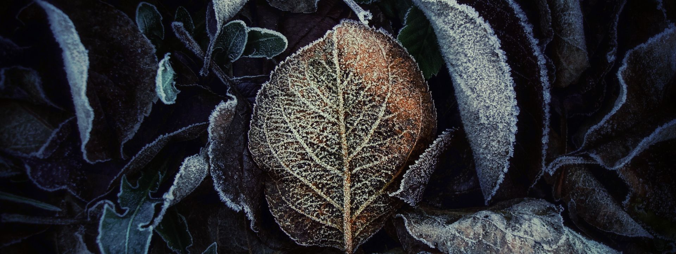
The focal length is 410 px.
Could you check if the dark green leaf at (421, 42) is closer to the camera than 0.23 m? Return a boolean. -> true
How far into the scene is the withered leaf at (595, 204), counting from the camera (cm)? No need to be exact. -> The withered leaf at (595, 204) sits about 13 cm away.
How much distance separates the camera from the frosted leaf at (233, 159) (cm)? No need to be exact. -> It's about 12 cm away.
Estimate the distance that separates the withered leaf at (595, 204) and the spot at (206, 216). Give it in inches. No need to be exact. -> Around 5 in.
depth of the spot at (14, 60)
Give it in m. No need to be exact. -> That's 0.11 m.
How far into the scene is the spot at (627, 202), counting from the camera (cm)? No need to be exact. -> It's about 13 cm away.
